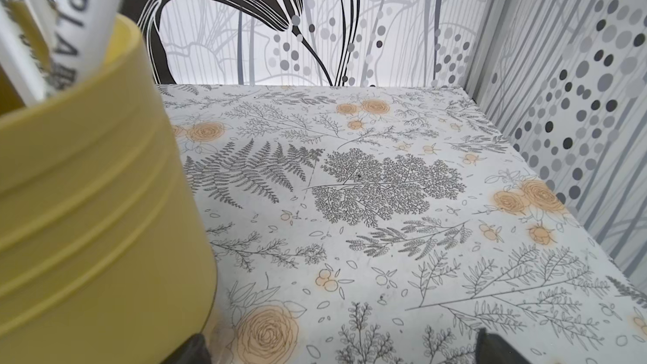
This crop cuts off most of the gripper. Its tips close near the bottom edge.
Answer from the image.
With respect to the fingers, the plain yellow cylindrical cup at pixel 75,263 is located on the left.
